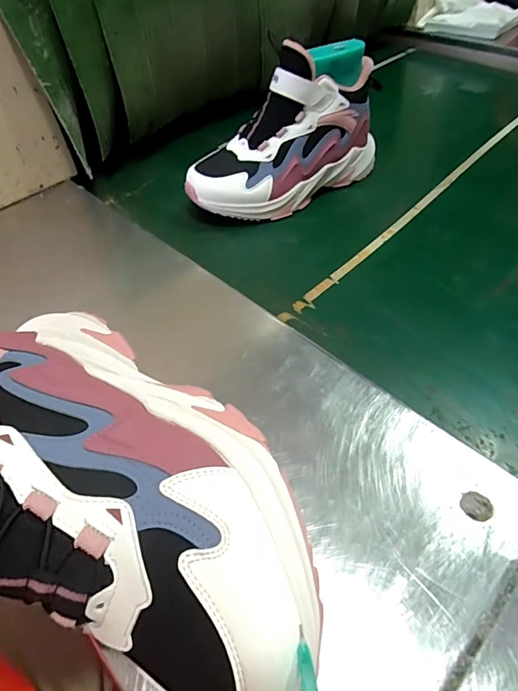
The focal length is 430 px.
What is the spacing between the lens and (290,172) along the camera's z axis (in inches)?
20.33

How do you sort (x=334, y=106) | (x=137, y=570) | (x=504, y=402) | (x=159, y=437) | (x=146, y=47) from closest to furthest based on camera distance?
(x=137, y=570), (x=159, y=437), (x=504, y=402), (x=334, y=106), (x=146, y=47)

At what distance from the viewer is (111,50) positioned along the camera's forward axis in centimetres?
53.8

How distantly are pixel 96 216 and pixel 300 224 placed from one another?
24.4 centimetres

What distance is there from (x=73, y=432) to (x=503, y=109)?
3.447 ft

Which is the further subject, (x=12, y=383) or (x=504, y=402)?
(x=504, y=402)

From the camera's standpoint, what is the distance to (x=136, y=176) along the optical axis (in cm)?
61.2

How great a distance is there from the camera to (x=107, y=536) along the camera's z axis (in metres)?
0.175

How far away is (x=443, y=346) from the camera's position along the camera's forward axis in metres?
0.387

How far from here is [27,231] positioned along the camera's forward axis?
0.512 m

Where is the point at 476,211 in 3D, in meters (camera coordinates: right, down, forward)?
(0.269, -0.165, 0.527)

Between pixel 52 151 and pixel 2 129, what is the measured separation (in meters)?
0.057

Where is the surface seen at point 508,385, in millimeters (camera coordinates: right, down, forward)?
(207, 33, 353)

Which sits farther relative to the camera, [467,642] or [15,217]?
[15,217]

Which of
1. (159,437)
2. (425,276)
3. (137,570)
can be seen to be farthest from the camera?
(425,276)

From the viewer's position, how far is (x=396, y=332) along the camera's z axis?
0.402 meters

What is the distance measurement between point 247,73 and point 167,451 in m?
0.705

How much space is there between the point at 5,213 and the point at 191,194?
22.6 centimetres

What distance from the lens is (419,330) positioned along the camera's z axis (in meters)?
0.401

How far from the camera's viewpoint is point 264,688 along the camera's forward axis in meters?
0.151

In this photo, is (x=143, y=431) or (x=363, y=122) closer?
(x=143, y=431)

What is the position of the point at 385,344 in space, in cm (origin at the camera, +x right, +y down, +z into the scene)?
(11.7, 0.0, 39.5)

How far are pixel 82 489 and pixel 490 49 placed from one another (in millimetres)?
1036
